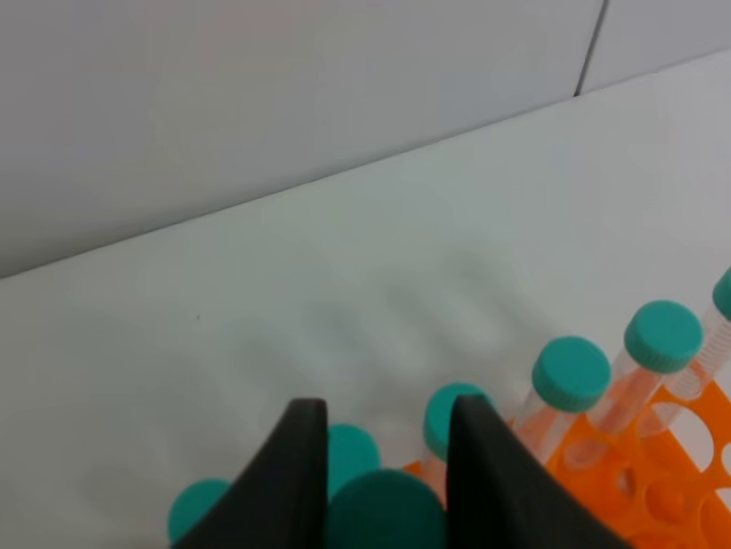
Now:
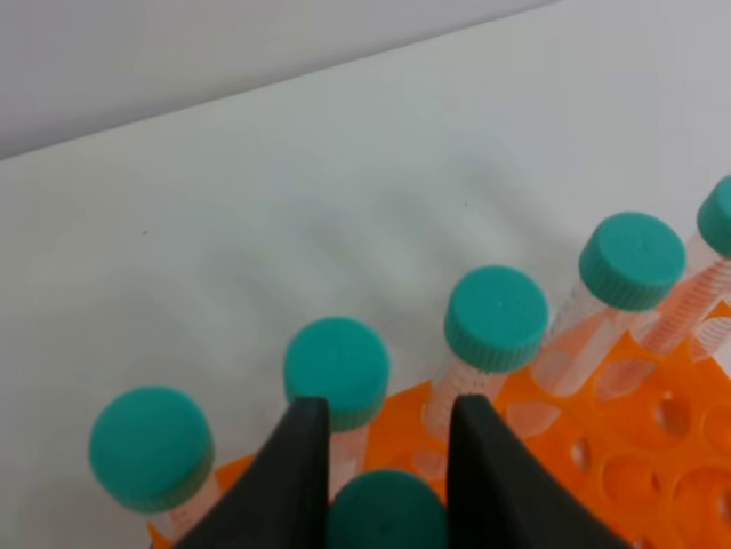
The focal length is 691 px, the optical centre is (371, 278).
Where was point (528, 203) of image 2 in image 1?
[511, 296]
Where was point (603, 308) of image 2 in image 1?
[554, 402]
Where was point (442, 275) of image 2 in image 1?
[438, 362]
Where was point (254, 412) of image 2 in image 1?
hidden
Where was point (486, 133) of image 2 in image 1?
[473, 235]
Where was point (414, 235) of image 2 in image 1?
[413, 327]
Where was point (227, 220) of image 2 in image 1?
[254, 318]
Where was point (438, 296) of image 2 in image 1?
[435, 381]
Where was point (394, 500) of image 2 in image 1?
moved
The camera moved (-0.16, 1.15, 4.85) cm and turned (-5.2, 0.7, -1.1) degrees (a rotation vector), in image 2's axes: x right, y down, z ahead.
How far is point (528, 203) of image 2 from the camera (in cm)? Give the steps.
Match in image 1: (511, 296)
Lens distortion: small
With the camera's turn undone = (511, 296) rotated by (5.2, -0.7, 1.1) degrees = (503, 236)
Parallax in y = 236 - 203 = 33 px
Pixels from centre = 236 - 278 = -42 px
Depth = (focal length · move down - pixels from centre · move ahead) / parallax = (691 · 1.15 - (-42) · 4.85) / 33 = (794.65 - (-203.7)) / 33 = 998.35 / 33 = 30.3 cm
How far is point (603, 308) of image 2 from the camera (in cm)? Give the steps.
Match in image 1: (554, 402)
Lens distortion: small
With the camera's turn undone = (554, 402) rotated by (5.2, -0.7, 1.1) degrees = (541, 341)
Parallax in x = 541 - 603 = -62 px
Pixels from centre = 541 - 371 = 170 px
Depth = (focal length · move right - pixels from centre · move ahead) / parallax = (691 · (-0.16) - 170 · 4.85) / (-62) = (-110.56 - 824.5) / (-62) = -935.06 / (-62) = 15.1 cm
